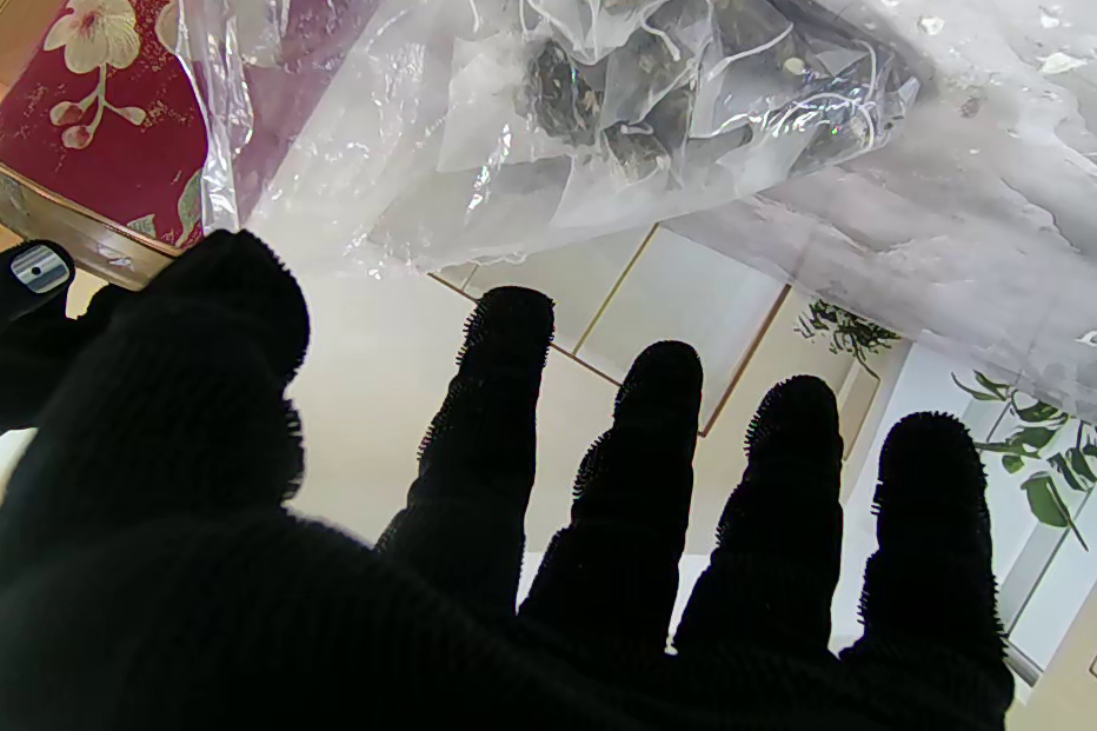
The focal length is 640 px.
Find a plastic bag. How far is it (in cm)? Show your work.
Position in the image: (574, 81)
Endpoints: (193, 77), (912, 77)
Apparent span = 912 − 193 = 719 px
True span ≈ 21.0 cm
Depth = focal length × true span ÷ apparent span = 640 × 21.0 ÷ 719 = 18.7 cm
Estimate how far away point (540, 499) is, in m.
0.483
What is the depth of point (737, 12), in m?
0.192
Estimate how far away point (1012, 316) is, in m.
0.333
